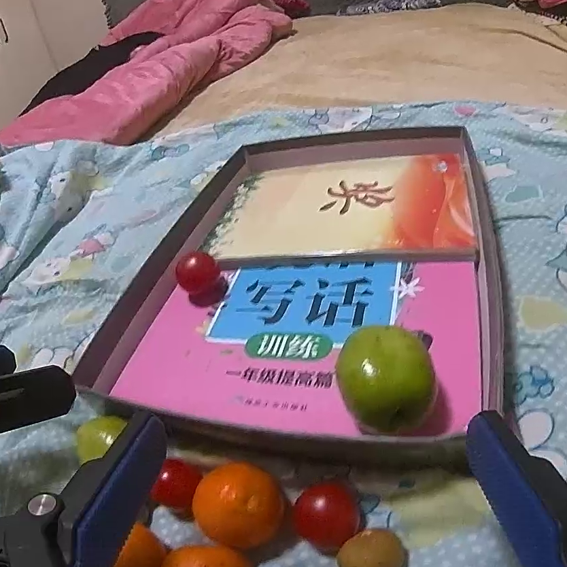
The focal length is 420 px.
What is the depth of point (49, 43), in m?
1.956
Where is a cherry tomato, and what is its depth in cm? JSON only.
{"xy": [325, 510], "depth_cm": 15.7}
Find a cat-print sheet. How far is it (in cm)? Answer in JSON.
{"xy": [26, 270], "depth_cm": 37.0}
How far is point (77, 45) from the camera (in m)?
1.965
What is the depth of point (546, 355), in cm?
18.8
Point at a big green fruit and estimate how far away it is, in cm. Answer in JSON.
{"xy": [385, 375], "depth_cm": 16.1}
